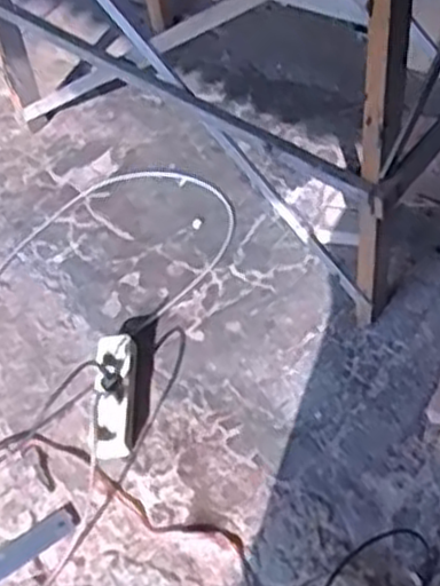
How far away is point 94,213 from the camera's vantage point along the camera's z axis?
174.6 cm

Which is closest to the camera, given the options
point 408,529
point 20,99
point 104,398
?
point 408,529

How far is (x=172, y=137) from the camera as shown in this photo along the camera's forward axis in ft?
5.984

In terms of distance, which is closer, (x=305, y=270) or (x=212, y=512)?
(x=212, y=512)

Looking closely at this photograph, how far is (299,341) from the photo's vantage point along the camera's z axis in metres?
1.518

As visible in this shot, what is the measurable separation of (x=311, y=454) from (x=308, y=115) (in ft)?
2.499

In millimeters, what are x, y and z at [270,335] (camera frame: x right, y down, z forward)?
(90, 74, 1531)

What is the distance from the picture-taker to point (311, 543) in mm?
1307

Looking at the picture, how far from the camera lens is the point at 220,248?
1.648 m

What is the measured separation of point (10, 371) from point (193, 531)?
428 millimetres

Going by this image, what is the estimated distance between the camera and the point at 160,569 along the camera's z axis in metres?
1.327

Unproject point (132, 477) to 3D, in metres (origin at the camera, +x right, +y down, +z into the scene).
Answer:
(-0.135, 0.286, 1.406)

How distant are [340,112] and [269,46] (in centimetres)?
37.0

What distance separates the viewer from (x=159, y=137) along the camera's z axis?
182.9 cm

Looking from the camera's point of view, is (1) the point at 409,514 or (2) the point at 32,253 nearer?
(1) the point at 409,514

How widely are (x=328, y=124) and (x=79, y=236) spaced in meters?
0.555

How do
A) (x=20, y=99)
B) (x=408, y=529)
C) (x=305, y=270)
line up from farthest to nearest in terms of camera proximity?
(x=20, y=99) → (x=305, y=270) → (x=408, y=529)

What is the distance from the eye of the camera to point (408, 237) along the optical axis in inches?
62.80

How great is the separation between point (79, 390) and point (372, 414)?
0.480 metres

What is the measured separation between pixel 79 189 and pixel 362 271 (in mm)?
658

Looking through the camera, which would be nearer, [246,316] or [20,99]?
[246,316]

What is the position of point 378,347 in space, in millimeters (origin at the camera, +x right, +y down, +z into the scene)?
(272, 93, 1490)

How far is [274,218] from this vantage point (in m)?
1.664
